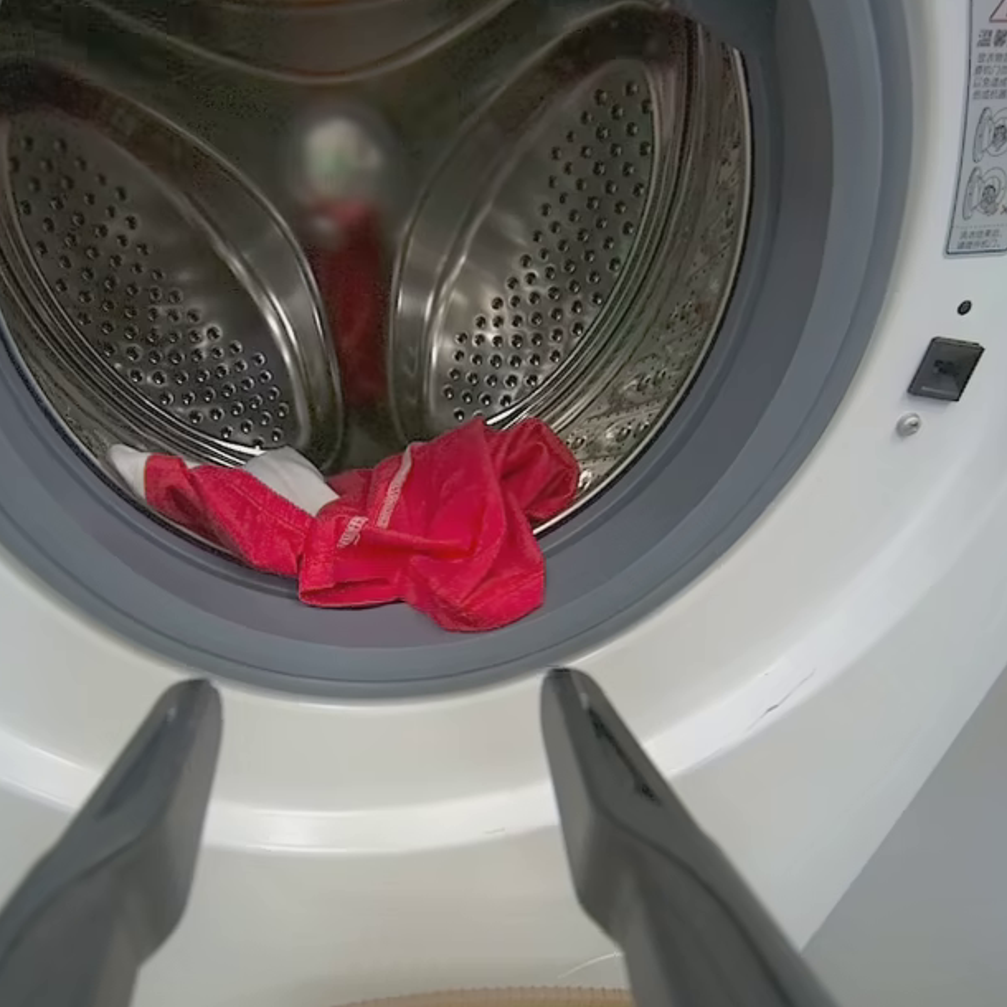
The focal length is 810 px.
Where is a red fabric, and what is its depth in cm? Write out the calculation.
Location: (423, 538)
Edges: (185, 524), (530, 524)
Size in pixels = 530 - 185 = 345 px
Real size ~ 14.9 cm
Depth = focal length * real size / size in pixels = 810 * 14.9 / 345 = 35.0 cm
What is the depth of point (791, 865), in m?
0.410
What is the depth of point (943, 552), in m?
0.309
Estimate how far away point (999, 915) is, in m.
0.648
